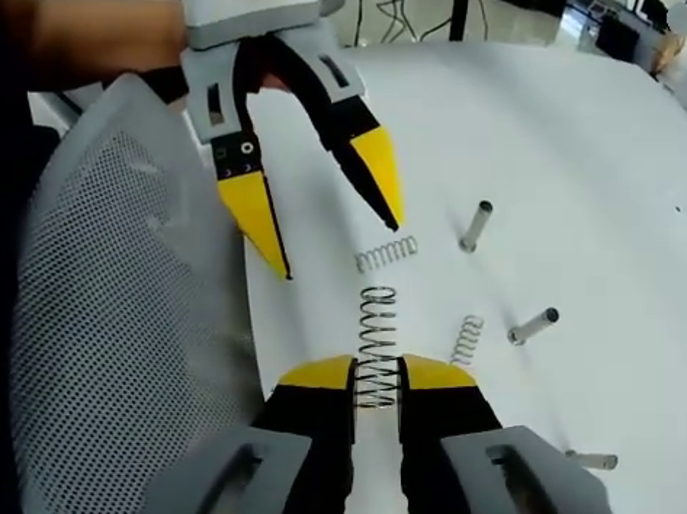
camera to point column 218, row 137 distance pls
A rough figure will do. Say it as you would aloud. thirteen centimetres
Which is farther away in this picture, point column 455, row 378 or point column 249, row 298? point column 249, row 298
Determine whether point column 491, row 79 is positioned at a distance of less than 80 centimetres from the camera. Yes or no? yes
Depth to point column 604, row 298, please. A rough figure will do. Say it as you would aloud. twenty-two centimetres
What's the distance between point column 455, row 378 and point column 125, row 138? A rough figure will do. Say it as you would aloud. twenty-seven centimetres
Point column 376, row 63 is how far from the camera? A rough figure will do. Say it as you would aloud. forty-three centimetres
